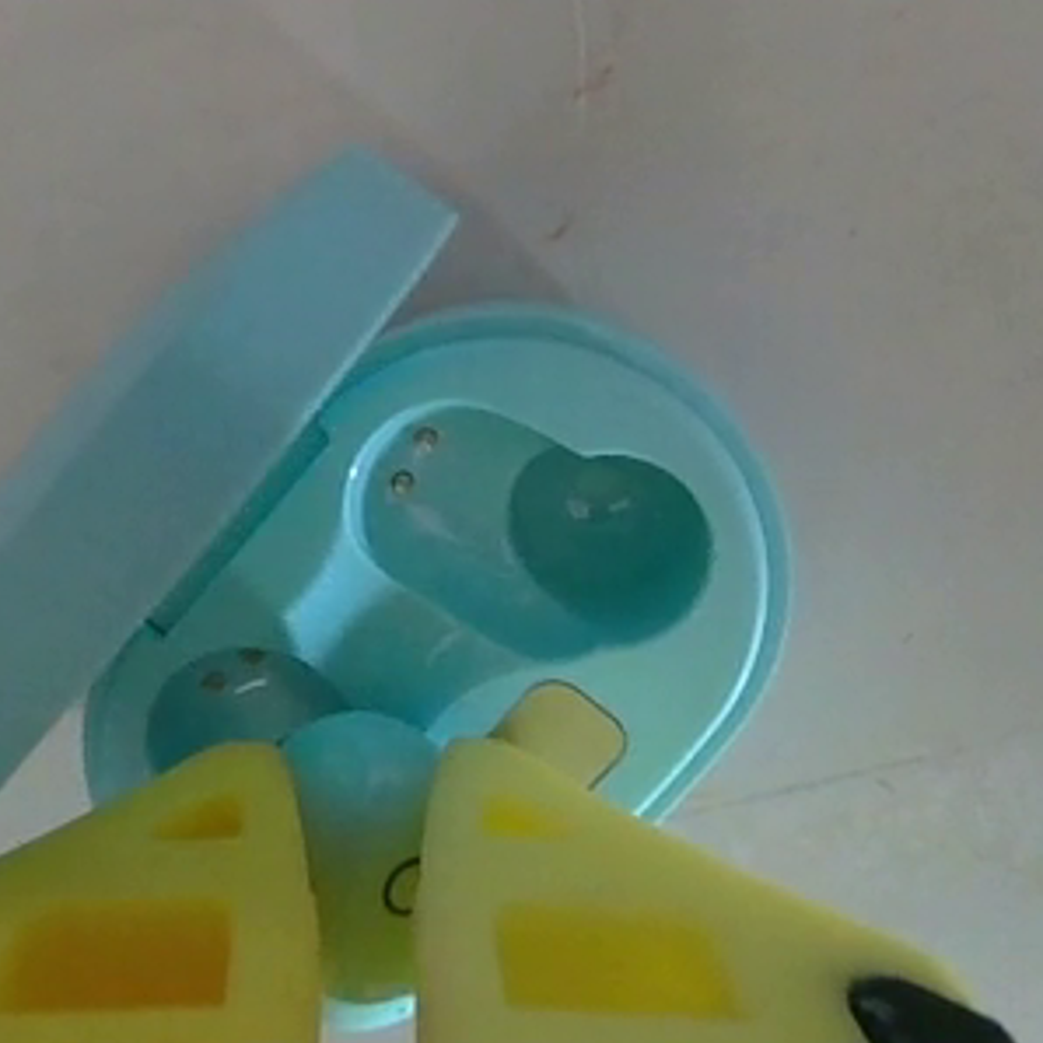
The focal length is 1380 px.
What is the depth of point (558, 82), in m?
0.108
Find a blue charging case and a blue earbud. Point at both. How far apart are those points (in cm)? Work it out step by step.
Blue charging case: at (743, 582), depth ≈ 10.6 cm
Blue earbud: at (358, 778), depth ≈ 9.1 cm
Gap in the image plane ≈ 3.2 cm
Depth gap = 10.6 - 9.1 = 1.5 cm
Total distance = √(gap in the image plane² + depth gap²) = √(3.2² + 1.5²) = 3.5 cm
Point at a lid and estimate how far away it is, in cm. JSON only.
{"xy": [82, 582], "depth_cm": 7.6}
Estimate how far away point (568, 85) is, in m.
0.108
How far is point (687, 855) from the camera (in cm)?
7.6
